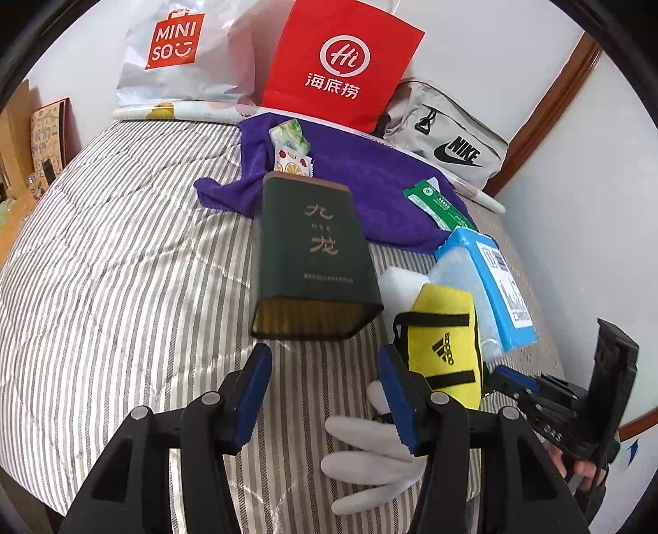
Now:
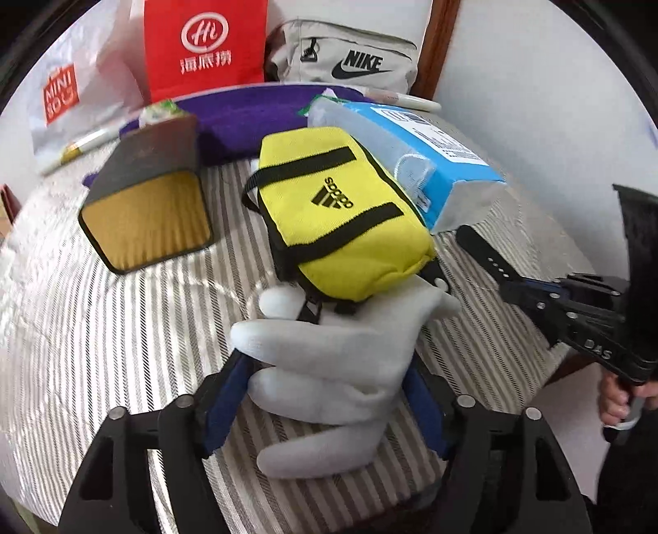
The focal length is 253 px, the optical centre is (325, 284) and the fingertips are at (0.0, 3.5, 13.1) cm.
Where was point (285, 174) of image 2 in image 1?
[426, 322]
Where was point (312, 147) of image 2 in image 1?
[449, 307]
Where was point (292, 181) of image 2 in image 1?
[427, 329]
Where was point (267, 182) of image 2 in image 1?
[414, 324]
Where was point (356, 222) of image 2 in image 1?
[450, 376]
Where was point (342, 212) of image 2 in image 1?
[445, 365]
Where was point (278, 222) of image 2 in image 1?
[410, 356]
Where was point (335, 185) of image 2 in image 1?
[448, 341]
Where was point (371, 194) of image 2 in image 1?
[465, 358]
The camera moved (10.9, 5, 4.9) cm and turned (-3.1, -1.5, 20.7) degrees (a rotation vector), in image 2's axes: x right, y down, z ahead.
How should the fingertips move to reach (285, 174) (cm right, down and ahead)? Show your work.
Match in image 1: (426, 322)
Lens distortion: too large to triangulate
Depth ≈ 12.7 cm
Right of the camera ≈ -2.2 cm
Down from the camera ≈ -5.9 cm
From the fingertips = (right, down, depth) - fingertips = (-2.2, -5.9, 12.7) - (0.0, 3.5, 13.1) = (-2.2, -9.4, -0.4) cm
Between the fingers? no
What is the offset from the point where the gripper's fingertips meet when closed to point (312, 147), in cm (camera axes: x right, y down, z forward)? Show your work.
Match in image 1: (449, 307)
Lens distortion: too large to triangulate
Depth ≈ 13.0 cm
Right of the camera ≈ -0.7 cm
Down from the camera ≈ -7.8 cm
From the fingertips = (right, down, depth) - fingertips = (-0.7, -7.8, 13.0) - (0.0, 3.5, 13.1) = (-0.7, -11.3, -0.1) cm
Between the fingers? no
